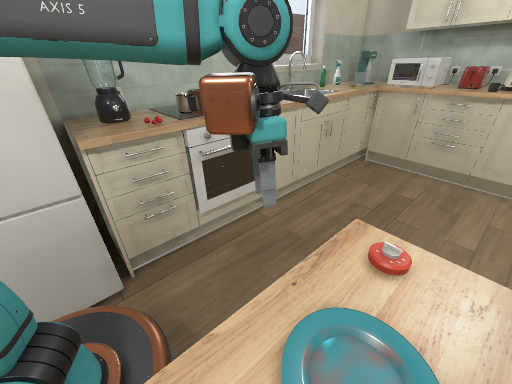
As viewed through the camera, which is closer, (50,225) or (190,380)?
(190,380)

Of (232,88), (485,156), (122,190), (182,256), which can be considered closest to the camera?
(232,88)

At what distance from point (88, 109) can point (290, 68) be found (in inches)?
72.86

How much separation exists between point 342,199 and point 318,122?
77.7 cm

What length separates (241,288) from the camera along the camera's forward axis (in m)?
1.43

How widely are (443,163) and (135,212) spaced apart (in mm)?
2925

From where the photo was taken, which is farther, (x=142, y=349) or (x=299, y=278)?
(x=142, y=349)

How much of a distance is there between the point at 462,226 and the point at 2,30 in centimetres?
256.4

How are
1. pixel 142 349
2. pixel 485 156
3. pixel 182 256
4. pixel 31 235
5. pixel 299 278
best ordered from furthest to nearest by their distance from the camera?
1. pixel 485 156
2. pixel 182 256
3. pixel 31 235
4. pixel 142 349
5. pixel 299 278

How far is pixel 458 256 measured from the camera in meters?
1.61

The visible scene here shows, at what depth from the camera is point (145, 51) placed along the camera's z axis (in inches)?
10.32

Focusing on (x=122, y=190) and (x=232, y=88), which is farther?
(x=122, y=190)

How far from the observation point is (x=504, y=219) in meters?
1.95

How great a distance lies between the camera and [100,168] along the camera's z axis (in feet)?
3.86

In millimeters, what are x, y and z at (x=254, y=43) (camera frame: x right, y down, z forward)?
(-2, -166, 263)

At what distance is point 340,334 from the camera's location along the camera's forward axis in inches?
17.27

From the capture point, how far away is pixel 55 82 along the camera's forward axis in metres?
1.38

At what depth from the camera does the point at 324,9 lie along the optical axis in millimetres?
2569

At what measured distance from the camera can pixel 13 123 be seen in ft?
2.81

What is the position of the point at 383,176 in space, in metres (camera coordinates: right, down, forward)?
(1.469, -0.179, 2.709)

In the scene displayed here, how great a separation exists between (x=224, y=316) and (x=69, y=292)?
79.9 centimetres

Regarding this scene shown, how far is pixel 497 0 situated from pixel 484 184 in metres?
1.61

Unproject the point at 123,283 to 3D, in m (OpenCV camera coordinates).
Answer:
(-0.836, 0.577, 1.482)
